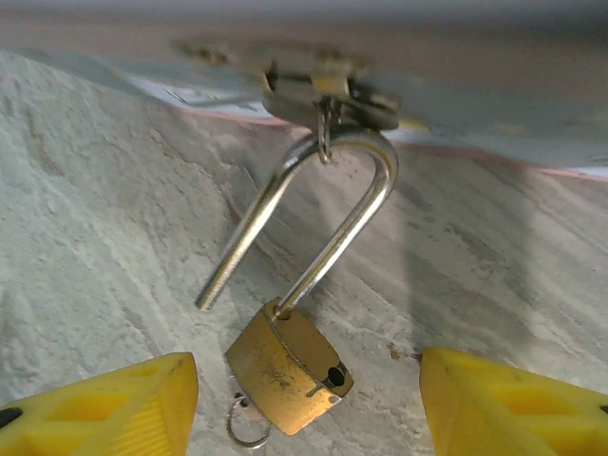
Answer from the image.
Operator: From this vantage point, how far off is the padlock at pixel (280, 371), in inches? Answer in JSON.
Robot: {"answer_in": 3.5}
